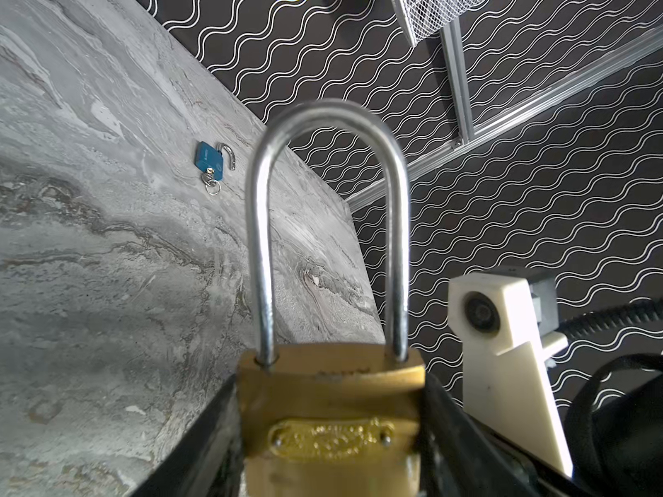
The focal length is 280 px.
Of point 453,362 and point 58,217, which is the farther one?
point 453,362

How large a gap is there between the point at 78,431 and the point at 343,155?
2.277 feet

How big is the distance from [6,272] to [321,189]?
597mm

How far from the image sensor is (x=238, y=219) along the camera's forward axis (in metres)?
0.383

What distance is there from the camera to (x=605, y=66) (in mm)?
651

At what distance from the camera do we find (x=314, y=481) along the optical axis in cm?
8.5

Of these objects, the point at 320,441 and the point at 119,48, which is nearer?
the point at 320,441

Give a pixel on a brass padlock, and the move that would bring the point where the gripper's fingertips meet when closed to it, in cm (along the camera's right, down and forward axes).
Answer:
(332, 413), offset (0.0, -0.2, -1.6)

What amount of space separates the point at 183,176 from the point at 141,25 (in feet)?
0.686

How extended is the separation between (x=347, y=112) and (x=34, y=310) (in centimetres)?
23.0

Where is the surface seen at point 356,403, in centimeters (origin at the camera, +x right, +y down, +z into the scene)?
(0.7, 4.1, 8.1)

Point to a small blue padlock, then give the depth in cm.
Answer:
(210,160), 35.6 cm

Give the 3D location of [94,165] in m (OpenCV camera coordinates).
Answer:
(-0.206, -0.068, 0.241)

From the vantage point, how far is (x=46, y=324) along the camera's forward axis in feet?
0.596

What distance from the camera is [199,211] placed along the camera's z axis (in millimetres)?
328

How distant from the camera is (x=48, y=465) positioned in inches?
6.48

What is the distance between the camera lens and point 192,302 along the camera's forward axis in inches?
10.94

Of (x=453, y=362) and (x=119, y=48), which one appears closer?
(x=119, y=48)

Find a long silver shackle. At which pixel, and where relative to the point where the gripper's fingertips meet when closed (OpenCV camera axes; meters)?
[327, 113], offset (-0.001, -0.078, -0.026)

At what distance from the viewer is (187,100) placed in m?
0.381
